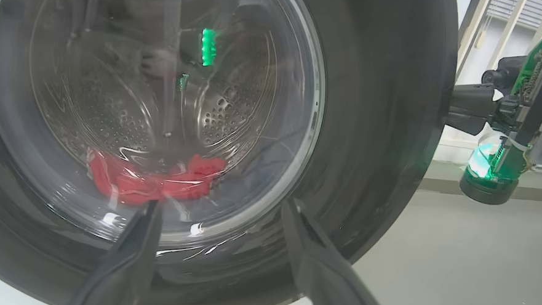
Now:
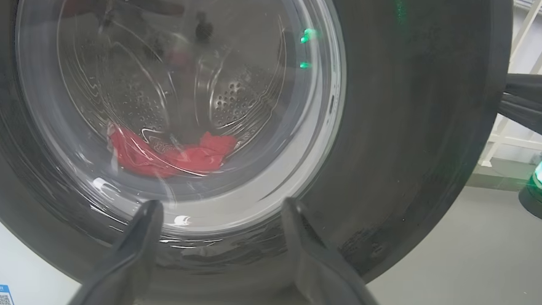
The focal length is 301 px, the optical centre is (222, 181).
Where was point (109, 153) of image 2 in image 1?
[89, 179]
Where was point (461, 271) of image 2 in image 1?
[461, 284]
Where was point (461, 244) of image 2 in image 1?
[458, 255]
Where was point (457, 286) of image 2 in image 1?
[458, 301]
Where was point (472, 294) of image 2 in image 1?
out of view
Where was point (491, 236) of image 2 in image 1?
[487, 246]
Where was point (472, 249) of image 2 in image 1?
[469, 261]
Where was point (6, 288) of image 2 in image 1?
out of view
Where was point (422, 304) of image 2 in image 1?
out of view
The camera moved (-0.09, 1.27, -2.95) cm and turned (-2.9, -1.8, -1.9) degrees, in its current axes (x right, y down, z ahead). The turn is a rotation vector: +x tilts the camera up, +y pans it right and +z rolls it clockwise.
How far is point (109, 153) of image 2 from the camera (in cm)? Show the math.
In image 1: (89, 179)
Lens distortion: small
Corrected for the turn = (89, 179) rotated by (2.9, 1.8, 1.9) degrees = (100, 160)
Parallax in x = 100 - 109 = -9 px, too small to triangulate
Estimated depth ~ 39.8 cm
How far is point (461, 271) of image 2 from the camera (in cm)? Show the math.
In image 1: (461, 284)
Lens distortion: too large to triangulate
Estimated depth ~ 88.2 cm
